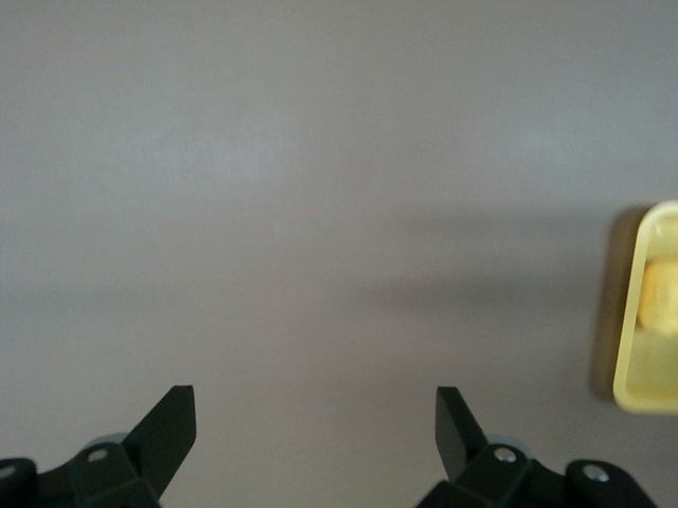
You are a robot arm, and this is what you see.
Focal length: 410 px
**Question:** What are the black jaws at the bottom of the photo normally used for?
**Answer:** Gripping and picking up objects.

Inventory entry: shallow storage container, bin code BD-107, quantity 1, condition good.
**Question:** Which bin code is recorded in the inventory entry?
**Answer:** BD-107

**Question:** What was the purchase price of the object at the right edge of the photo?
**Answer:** The photo cannot show that.

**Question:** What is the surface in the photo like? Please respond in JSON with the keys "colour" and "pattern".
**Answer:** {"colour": "grey", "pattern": "plain"}

**Question:** What distance is the spot at (619, 381) from the camera at? Give it in inches. Format: JSON
**Answer:** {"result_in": 20.0}

